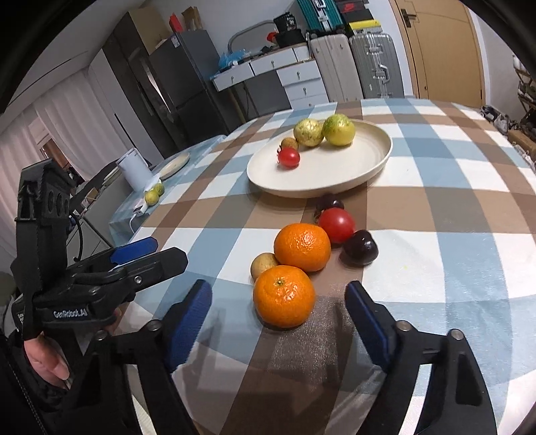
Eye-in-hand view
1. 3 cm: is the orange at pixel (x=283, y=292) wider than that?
yes
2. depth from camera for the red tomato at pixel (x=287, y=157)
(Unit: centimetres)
Its depth is about 27.5 cm.
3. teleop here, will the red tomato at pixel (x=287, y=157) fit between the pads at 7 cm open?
yes
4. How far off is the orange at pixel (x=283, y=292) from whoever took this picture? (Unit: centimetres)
Roughly 12.6 cm from the viewpoint.
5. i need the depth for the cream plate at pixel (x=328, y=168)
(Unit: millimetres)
The depth is 261 mm.
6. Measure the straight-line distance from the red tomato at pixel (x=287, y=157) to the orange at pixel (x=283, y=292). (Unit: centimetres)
I'd say 20.6 cm.
